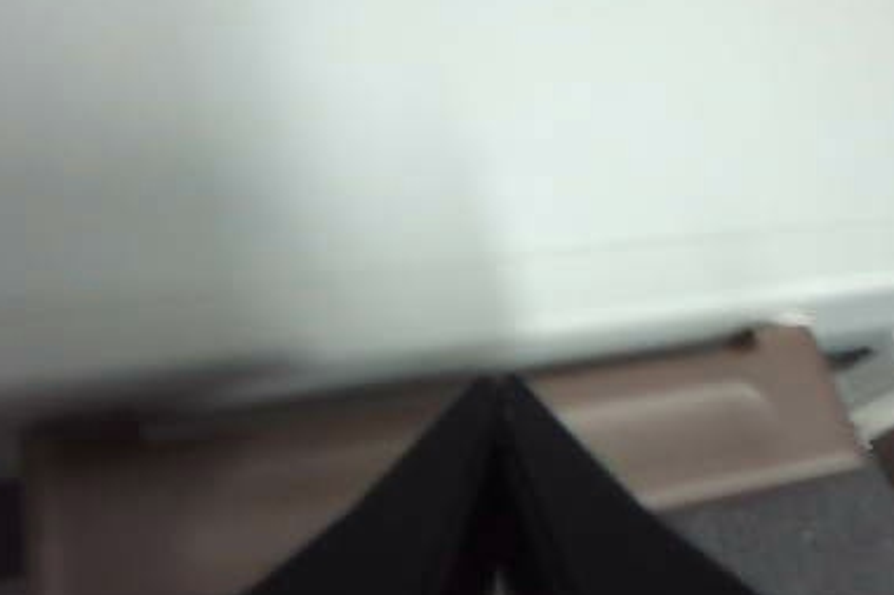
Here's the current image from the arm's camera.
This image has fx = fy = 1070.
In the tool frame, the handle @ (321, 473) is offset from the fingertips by 2.5 centimeters left, 2.2 centimeters down and 1.8 centimeters forward.
